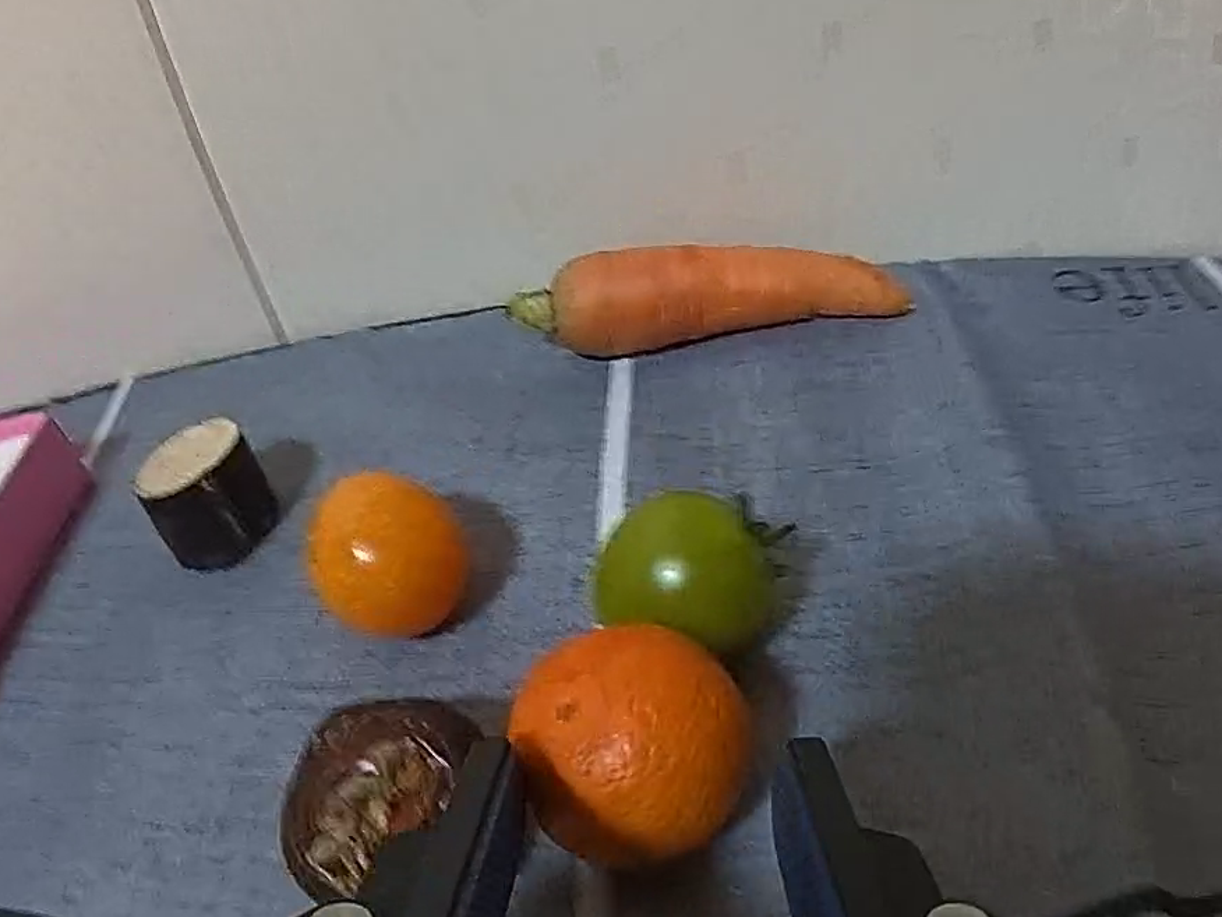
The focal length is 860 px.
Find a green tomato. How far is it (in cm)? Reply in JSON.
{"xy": [684, 574], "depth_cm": 14.4}
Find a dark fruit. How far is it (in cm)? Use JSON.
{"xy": [374, 794], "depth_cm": 13.0}
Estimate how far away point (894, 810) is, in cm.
13.5
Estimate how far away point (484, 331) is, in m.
0.26
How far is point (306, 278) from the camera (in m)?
0.27
